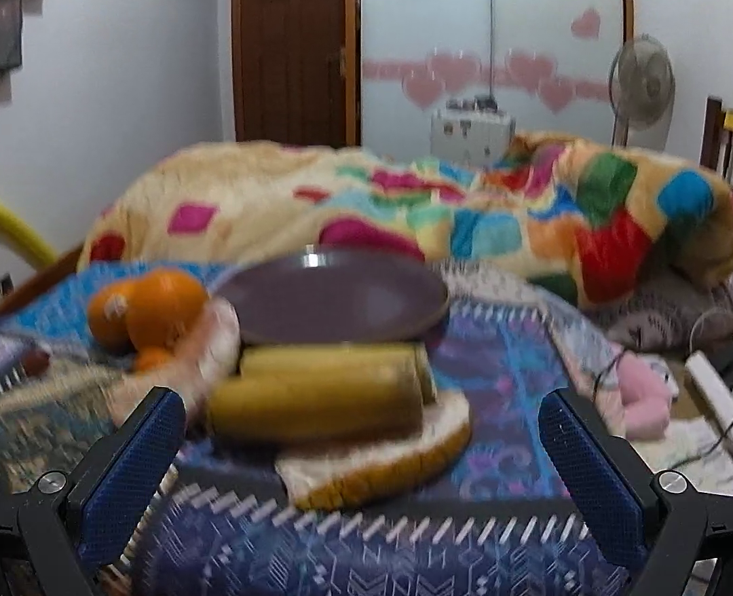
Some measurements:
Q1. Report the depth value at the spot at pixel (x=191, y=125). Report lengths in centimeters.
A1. 226.7cm

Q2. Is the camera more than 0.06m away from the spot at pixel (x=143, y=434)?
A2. yes

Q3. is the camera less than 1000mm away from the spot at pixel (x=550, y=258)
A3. yes

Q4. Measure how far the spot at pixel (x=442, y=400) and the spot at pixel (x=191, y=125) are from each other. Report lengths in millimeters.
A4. 2572mm

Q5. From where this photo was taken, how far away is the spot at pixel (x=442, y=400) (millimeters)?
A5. 231mm

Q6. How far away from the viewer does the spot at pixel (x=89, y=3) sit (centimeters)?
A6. 114.3cm

